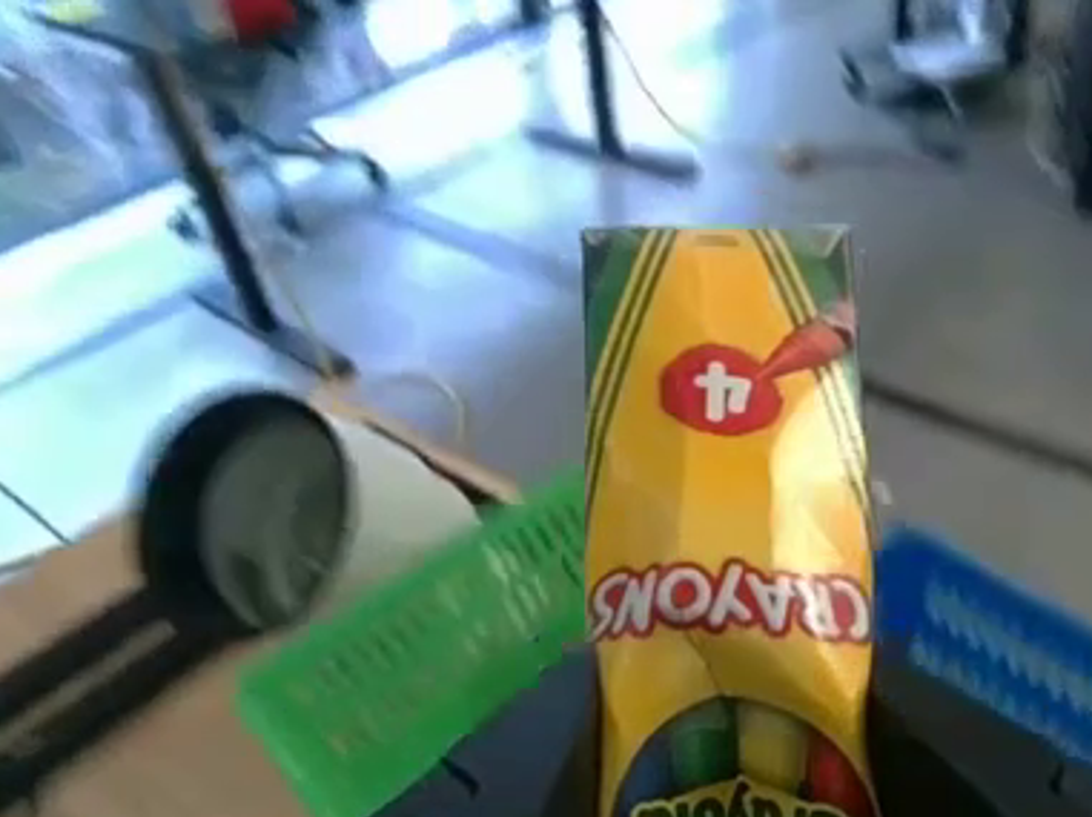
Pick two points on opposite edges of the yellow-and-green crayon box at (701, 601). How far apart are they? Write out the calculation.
True size ≈ 3.0 cm
Endpoints: (587, 602), (868, 601)
Apparent size = √((868 − 587)² + (602 − 601)²) = 281 px
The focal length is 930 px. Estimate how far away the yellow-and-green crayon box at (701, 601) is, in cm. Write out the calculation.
Distance = focal length × true size ÷ apparent size = 930 × 3.0 ÷ 281 = 9.9 cm
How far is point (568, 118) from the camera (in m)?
3.197
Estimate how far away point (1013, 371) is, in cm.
203.8
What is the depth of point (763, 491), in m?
0.101
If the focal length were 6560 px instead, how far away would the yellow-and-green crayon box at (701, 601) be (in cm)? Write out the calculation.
Distance = focal length × true size ÷ apparent size = 6560 × 3.0 ÷ 281 = 70.0 cm
